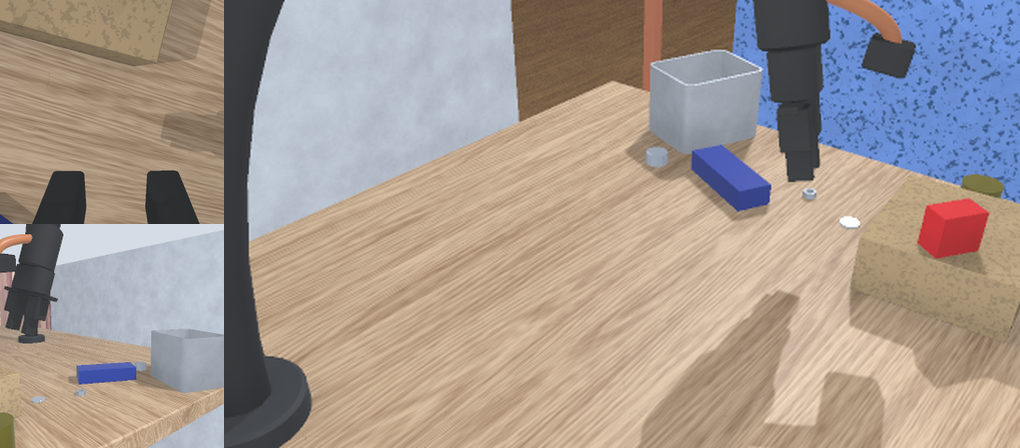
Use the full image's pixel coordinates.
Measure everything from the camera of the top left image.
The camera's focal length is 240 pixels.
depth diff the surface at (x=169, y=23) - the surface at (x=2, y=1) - 0.069 m
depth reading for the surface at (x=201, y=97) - 0.197 m
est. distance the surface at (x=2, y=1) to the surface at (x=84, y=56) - 0.072 m
